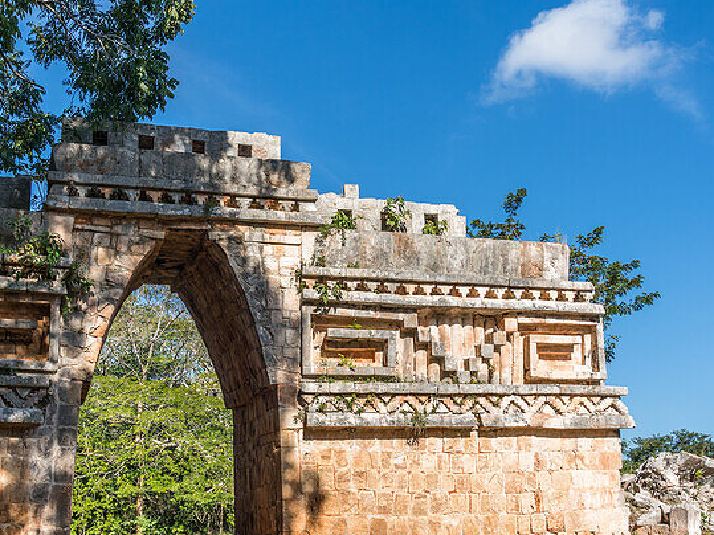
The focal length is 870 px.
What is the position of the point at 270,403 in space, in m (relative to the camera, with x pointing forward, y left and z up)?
(11.06, 1.12, -1.76)

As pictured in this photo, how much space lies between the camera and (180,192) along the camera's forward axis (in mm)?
11066

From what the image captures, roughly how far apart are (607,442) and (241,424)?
5127 millimetres

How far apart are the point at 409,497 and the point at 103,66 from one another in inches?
334

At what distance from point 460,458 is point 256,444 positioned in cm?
278

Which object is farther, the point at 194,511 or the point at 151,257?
the point at 194,511

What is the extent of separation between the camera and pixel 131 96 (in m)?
14.4

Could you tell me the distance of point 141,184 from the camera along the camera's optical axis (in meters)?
10.9

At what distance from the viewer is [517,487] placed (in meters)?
11.3

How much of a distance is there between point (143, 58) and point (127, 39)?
56cm

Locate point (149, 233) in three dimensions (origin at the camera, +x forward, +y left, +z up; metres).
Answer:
(10.94, 2.64, 0.41)

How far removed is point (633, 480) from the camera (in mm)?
13349

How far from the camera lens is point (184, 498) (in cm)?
1638

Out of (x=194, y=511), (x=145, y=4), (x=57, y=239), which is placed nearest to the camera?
(x=57, y=239)

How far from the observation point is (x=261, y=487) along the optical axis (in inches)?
448

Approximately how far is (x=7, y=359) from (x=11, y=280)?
3.12 feet

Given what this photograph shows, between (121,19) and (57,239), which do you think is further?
(121,19)

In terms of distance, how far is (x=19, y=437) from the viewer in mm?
9780

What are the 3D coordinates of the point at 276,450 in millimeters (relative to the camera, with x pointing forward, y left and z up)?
(10768, 1025, -2328)

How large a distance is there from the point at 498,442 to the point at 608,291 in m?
6.88

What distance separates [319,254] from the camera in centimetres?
1151

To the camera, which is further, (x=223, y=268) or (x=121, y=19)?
(x=121, y=19)

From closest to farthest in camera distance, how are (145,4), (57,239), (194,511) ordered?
(57,239) → (145,4) → (194,511)
